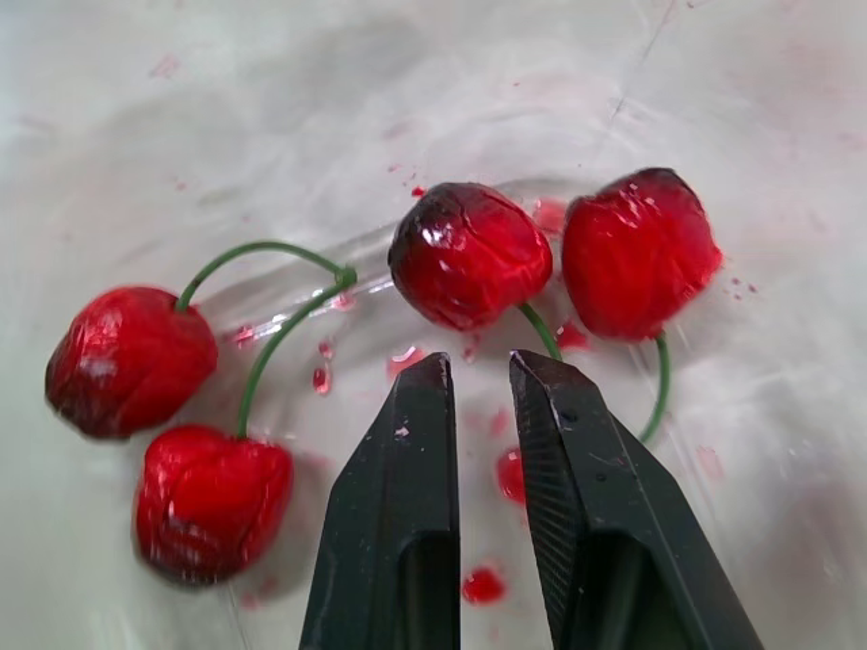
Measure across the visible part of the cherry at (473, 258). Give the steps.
Actual size ≈ 3.2 cm
Endpoints: (395, 238), (549, 279)
Apparent size = √((549 − 395)² + (279 − 238)²) = 159 px
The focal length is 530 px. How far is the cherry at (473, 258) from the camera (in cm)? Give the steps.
Depth = focal length × actual size / apparent size = 530 × 3.2 / 159 = 10.7 cm
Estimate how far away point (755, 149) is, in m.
0.12
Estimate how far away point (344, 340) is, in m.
0.12
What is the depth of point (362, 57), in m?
0.14
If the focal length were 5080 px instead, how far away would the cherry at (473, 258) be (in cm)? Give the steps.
Depth = focal length × actual size / apparent size = 5080 × 3.2 / 159 = 102.2 cm
